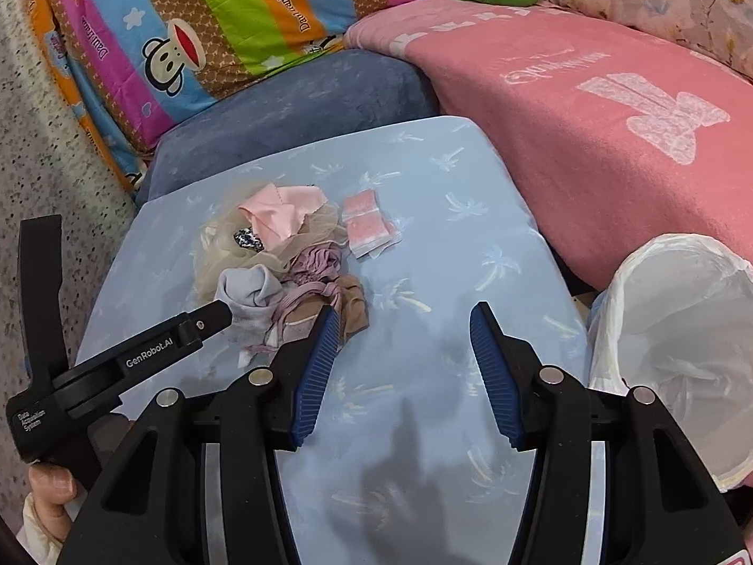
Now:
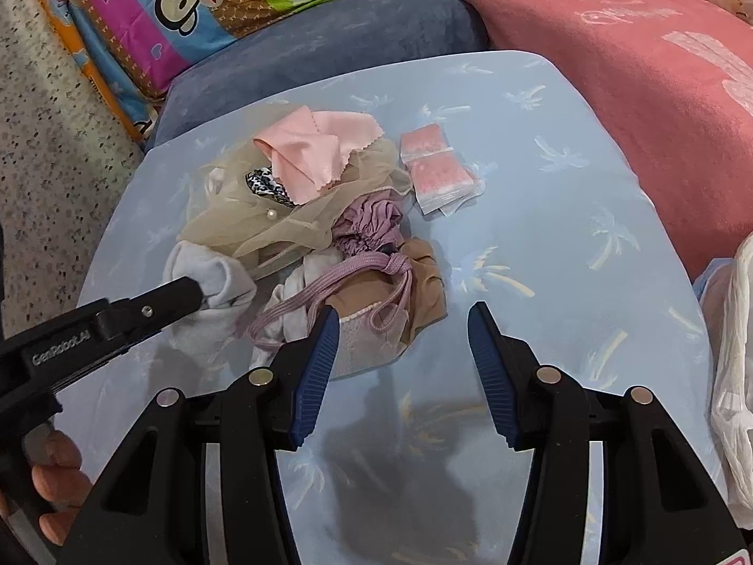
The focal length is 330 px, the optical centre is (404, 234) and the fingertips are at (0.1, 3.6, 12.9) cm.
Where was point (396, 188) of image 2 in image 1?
[336, 241]
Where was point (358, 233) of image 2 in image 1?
[307, 270]
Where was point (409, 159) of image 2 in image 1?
[347, 219]
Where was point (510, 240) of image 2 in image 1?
[419, 273]
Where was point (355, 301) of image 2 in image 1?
[304, 313]
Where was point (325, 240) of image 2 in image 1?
[286, 274]
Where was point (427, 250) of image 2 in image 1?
[355, 282]
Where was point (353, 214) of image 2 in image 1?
[304, 258]
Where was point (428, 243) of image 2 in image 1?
[357, 277]
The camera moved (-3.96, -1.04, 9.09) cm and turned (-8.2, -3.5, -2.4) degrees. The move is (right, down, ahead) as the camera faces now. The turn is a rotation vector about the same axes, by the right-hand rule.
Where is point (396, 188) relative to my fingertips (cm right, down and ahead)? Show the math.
Same point in image 1: (336, 241)
Lens distortion: small
With the camera's turn undone = (336, 241) rotated by (8.2, 3.5, 2.4) degrees = (357, 191)
Shift in x = 357 - 396 = -39 px
Pixels from centre = 357 - 404 = -47 px
Depth = (focal length * move right - pixels from centre * move ahead) / shift = (330 * (-3.96) - (-47) * 9.09) / (-39) = (-1306.8 - (-427.23)) / (-39) = -879.57 / (-39) = 22.6 cm
Right of the camera = (x - centre x) * depth / focal length = (396 - 404) * 22.6 / 330 = -0.5 cm
Down from the camera = (y - centre y) * depth / focal length = (188 - 234) * 22.6 / 330 = -3.2 cm
Offset = (right, down, depth) - fingertips = (-0.5, -3.2, 22.6) - (0.1, 3.6, 12.9) = (-0.6, -6.8, 9.7) cm
Would the fingertips close on that exact spot? no
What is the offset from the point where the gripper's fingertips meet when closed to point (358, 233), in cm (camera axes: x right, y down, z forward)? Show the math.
Same point in image 1: (307, 270)
Lens distortion: too large to triangulate
Estimated depth ≈ 17.3 cm
Right of the camera = (x - centre x) * depth / focal length = (358 - 404) * 17.3 / 330 = -2.4 cm
Down from the camera = (y - centre y) * depth / focal length = (233 - 234) * 17.3 / 330 = -0.1 cm
Offset = (right, down, depth) - fingertips = (-2.4, -0.1, 17.3) - (0.1, 3.6, 12.9) = (-2.5, -3.7, 4.4) cm
Would the fingertips close on that exact spot? no
